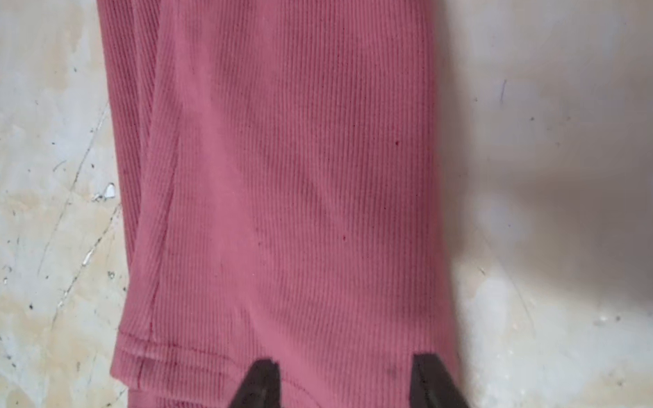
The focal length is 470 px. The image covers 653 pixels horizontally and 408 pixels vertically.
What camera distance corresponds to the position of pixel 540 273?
0.149 meters

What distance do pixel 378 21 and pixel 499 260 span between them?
8.3 centimetres

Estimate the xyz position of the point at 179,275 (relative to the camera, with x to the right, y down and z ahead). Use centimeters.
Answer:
(-5.9, 2.5, 19.4)

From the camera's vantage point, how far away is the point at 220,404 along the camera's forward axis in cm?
19.4

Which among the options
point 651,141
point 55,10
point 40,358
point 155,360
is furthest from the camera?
point 40,358

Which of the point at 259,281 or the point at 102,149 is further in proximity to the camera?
the point at 102,149

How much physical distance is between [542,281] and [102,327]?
19.1cm

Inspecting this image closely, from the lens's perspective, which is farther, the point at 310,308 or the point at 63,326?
the point at 63,326

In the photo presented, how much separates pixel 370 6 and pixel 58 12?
16.7 cm

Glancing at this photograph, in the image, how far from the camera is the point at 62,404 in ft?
0.805

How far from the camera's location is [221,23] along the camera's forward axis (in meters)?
0.167

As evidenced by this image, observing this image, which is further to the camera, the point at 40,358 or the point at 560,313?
the point at 40,358

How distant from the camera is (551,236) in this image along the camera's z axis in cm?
14.6

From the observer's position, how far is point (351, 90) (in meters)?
0.152

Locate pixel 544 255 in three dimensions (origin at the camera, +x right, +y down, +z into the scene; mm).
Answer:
(68, 14, 148)

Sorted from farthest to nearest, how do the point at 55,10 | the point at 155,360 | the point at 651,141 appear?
1. the point at 55,10
2. the point at 155,360
3. the point at 651,141

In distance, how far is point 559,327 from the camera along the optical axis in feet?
0.487

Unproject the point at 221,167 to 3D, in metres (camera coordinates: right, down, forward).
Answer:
(-0.038, -0.014, 0.173)

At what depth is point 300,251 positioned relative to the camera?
162 millimetres

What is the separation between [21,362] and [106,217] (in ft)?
0.310

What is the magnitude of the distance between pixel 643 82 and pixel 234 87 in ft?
0.428

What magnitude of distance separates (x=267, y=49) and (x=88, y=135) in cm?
11.2

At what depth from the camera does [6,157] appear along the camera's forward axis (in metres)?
0.249
